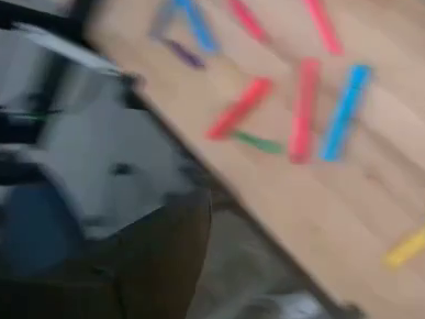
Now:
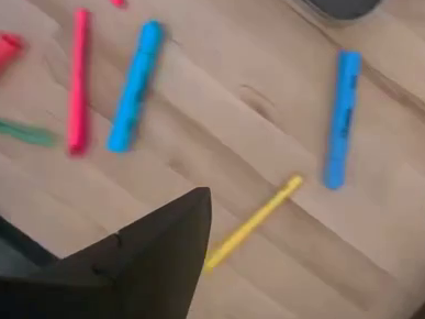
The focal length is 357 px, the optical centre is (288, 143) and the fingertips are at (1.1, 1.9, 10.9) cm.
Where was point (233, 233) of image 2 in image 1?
[411, 235]
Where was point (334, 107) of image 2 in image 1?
out of view
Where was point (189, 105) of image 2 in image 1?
[384, 127]
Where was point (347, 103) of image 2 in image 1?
out of view
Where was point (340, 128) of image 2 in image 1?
out of view
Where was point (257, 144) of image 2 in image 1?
out of view
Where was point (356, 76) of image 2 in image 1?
out of view
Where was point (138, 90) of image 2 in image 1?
[345, 116]
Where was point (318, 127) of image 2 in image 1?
out of view
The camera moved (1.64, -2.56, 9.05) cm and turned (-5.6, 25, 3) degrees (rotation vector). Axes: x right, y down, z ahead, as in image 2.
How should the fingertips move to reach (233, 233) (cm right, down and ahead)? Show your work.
Match in image 1: (411, 235)
Lens distortion: small
With the camera's turn undone = (411, 235) rotated by (5.6, -25, -3) degrees = (253, 192)
Disparity in y = 192 − 233 = -41 px
Pixels from centre = 192 − 143 = 49 px
Depth = (focal length × move down − pixels from centre × move ahead) ÷ disparity = (357 × (-2.56) − 49 × 9.05) ÷ (-41) = (-913.92 − 443.45) ÷ (-41) = -1357.37 ÷ (-41) = 33.1 cm
Right of the camera ≈ -5.2 cm
Down from the camera ≈ 8.5 cm
From the fingertips = (right, down, depth) − fingertips = (-5.2, 8.5, 33.1) − (1.1, 1.9, 10.9) = (-6.3, 6.6, 22.2) cm
Would closing now pinch that exact spot? no
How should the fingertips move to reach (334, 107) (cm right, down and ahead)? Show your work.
Match in image 1: out of view, so can't triangulate
Depth by eye ≈ 31.3 cm
Right of the camera = (x − centre x) × depth ÷ focal length = (334 − 288) × 31.3 ÷ 357 = 4.0 cm
Down from the camera = (y − centre y) × depth ÷ focal length = (107 − 143) × 31.3 ÷ 357 = -3.2 cm
From the fingertips = (right, down, depth) − fingertips = (4.0, -3.2, 31.3) − (1.1, 1.9, 10.9) = (2.9, -5.1, 20.4) cm
Would closing now pinch that exact spot? no
